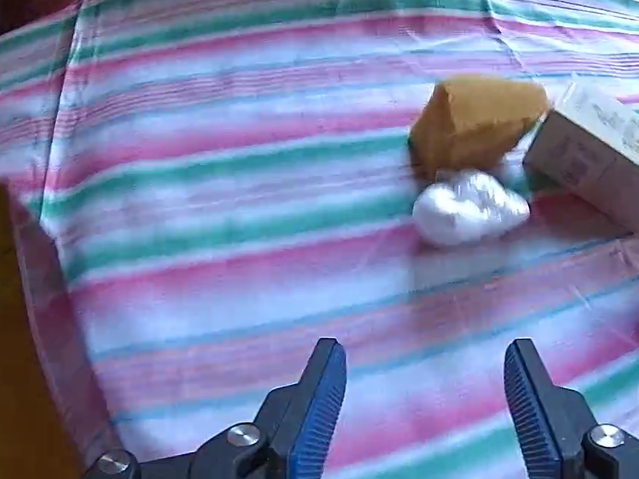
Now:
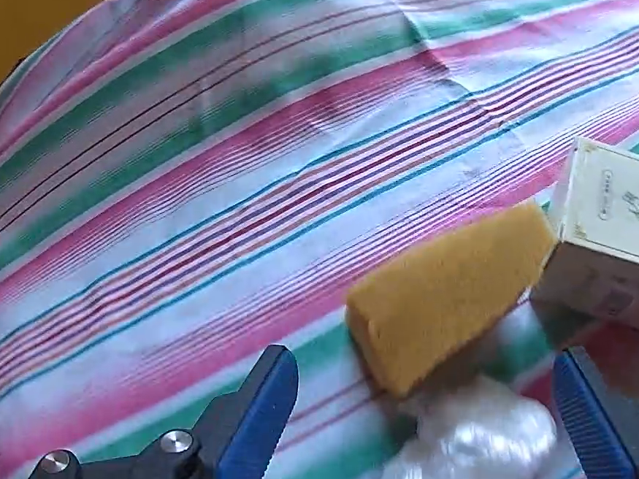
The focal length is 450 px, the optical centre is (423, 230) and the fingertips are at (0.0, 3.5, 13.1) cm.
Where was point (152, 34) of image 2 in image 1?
out of view
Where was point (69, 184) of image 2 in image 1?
[222, 10]
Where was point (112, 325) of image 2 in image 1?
[237, 93]
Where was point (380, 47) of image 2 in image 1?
[462, 5]
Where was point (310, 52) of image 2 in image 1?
out of view
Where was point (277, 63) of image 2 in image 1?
out of view
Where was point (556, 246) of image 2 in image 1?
[549, 112]
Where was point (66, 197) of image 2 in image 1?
[216, 17]
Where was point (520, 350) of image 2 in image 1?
[511, 183]
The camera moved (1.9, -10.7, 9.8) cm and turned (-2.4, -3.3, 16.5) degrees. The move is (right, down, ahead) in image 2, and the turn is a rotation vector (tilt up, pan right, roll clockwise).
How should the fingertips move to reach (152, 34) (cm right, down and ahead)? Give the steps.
Same point in image 1: out of view, so can't triangulate
Estimated depth ≈ 20.4 cm
Right of the camera ≈ -15.4 cm
Down from the camera ≈ -11.1 cm
Offset = (right, down, depth) - fingertips = (-15.4, -11.1, 20.4) - (0.0, 3.5, 13.1) = (-15.4, -14.6, 7.3) cm
If I closed now, would that point be between the fingertips? no
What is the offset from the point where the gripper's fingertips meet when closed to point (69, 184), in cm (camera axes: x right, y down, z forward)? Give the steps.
Same point in image 1: (222, 10)
Lens distortion: too large to triangulate
Estimated depth ≈ 19.4 cm
Right of the camera ≈ -19.9 cm
Down from the camera ≈ -2.6 cm
Offset = (right, down, depth) - fingertips = (-19.9, -2.6, 19.4) - (0.0, 3.5, 13.1) = (-19.9, -6.1, 6.3) cm
If I closed now, would that point be between the fingertips? no
